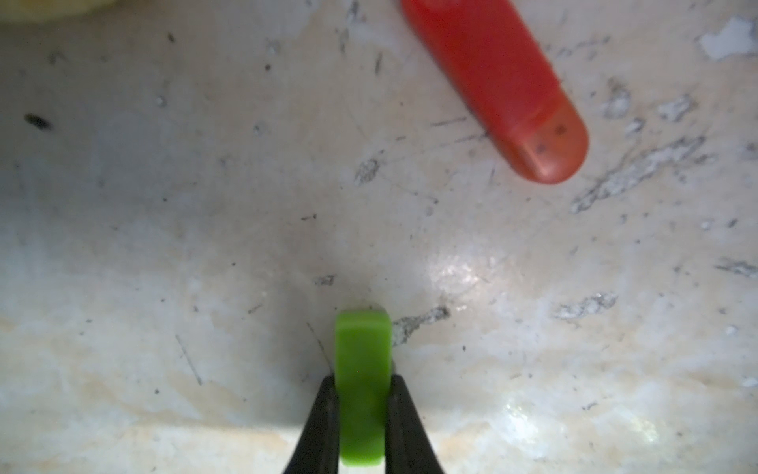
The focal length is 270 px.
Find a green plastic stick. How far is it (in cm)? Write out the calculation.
Location: (361, 328)
Edge pixels: (336, 387), (389, 388)
Span in pixels = √((389 - 336)² + (388 - 387)²) = 53 px
Real span ≈ 1.6 cm
Depth = focal length · real span / span in pixels = 270 · 1.6 / 53 = 8.2 cm
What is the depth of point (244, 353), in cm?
8.6
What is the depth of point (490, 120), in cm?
6.4
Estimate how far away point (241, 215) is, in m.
0.07
